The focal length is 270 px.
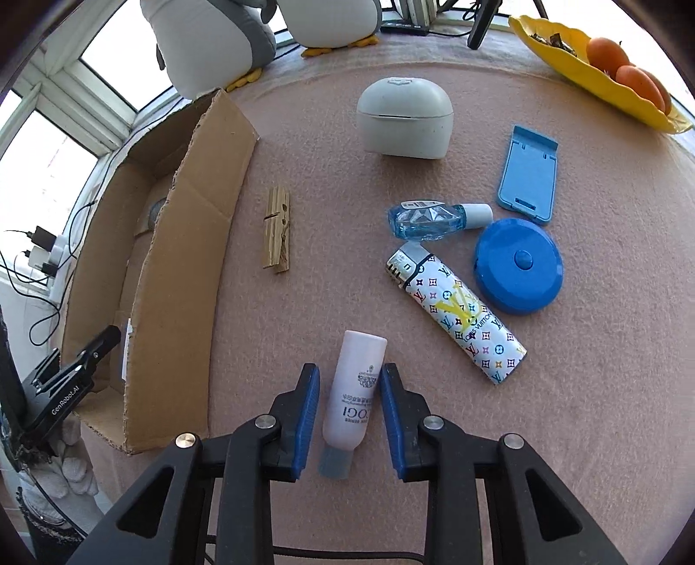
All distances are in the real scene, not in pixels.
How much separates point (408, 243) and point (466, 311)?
0.044 metres

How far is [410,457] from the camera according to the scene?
0.207ft

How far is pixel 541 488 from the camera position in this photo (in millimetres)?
43

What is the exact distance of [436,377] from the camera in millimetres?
120

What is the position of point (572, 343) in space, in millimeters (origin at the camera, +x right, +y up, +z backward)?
(117, -22, -103)

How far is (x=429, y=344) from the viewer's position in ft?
0.410

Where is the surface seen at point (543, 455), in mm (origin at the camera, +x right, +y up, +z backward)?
(99, -78, -93)

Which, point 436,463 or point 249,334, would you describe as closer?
point 436,463

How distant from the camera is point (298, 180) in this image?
174 mm

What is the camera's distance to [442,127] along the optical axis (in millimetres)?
110

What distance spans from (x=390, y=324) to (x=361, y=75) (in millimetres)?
247

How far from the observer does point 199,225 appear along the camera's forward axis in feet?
0.461

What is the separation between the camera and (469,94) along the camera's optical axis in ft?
0.525

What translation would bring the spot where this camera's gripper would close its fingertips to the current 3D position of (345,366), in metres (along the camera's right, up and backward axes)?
(-0.003, 0.008, 0.012)

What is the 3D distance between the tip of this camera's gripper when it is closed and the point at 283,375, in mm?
38

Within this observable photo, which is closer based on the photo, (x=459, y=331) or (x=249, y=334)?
(x=459, y=331)

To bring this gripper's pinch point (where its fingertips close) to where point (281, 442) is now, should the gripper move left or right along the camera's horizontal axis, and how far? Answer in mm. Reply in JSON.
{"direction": "left", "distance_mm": 20}

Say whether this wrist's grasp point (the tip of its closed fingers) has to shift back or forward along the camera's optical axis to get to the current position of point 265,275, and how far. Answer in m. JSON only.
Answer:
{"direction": "forward", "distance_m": 0.030}

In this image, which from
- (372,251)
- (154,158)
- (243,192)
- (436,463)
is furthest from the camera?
(154,158)

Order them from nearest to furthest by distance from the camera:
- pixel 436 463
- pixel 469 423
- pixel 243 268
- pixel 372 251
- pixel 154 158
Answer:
pixel 436 463 < pixel 469 423 < pixel 372 251 < pixel 243 268 < pixel 154 158

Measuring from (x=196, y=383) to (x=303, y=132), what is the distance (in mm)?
202

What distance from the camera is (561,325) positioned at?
0.108 meters

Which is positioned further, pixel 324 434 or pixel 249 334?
pixel 249 334

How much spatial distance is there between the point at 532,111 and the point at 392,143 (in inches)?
6.16

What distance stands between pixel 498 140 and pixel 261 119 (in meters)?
0.217

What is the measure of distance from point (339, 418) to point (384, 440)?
2.8 centimetres

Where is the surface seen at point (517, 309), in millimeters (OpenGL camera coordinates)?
(79, -3, -108)
